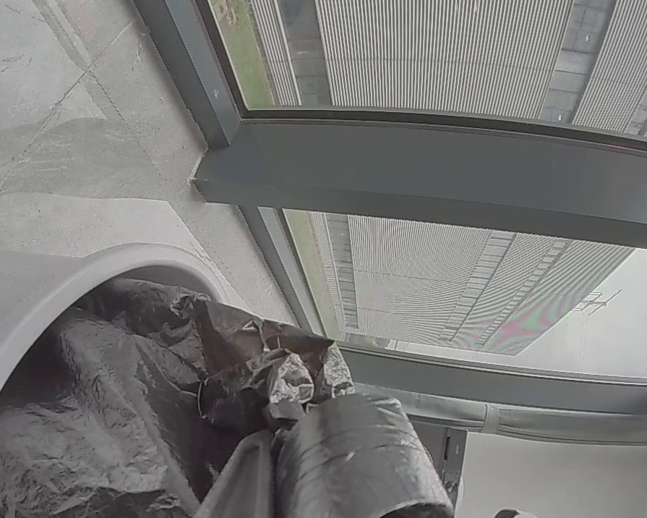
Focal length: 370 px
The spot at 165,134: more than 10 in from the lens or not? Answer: yes
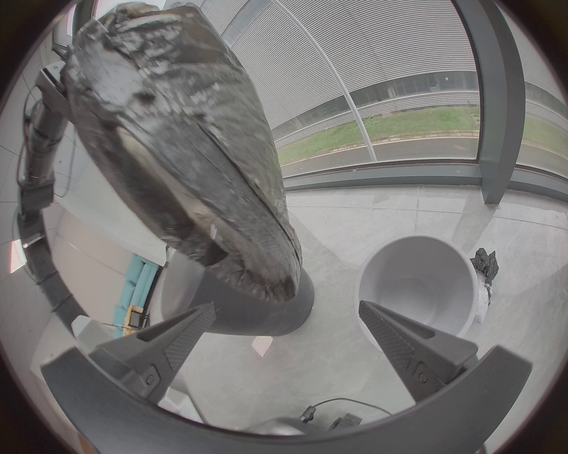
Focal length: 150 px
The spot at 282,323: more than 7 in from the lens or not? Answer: yes
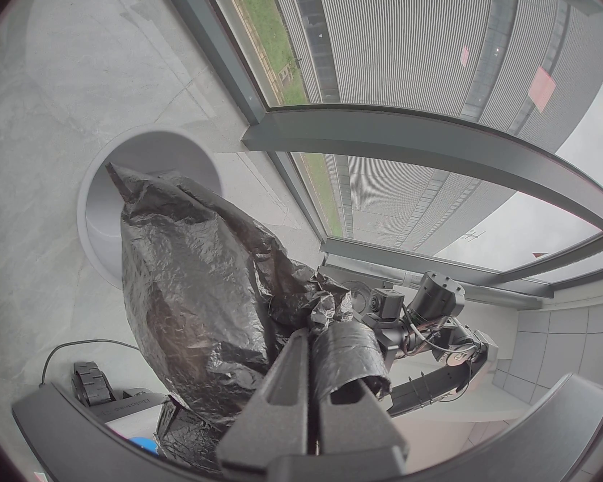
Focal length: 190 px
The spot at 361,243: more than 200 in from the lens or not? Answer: no
